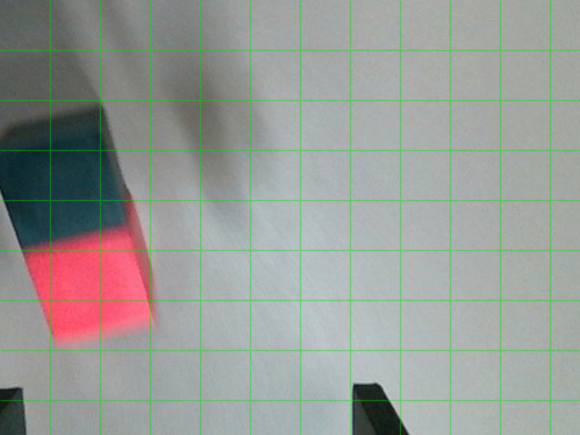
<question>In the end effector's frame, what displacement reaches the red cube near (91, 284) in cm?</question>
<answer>3.3 left / 2.8 up / 2.1 forward</answer>
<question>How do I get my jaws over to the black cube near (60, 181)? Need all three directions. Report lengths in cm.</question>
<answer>3.9 left / 6.2 up / 1.4 forward</answer>
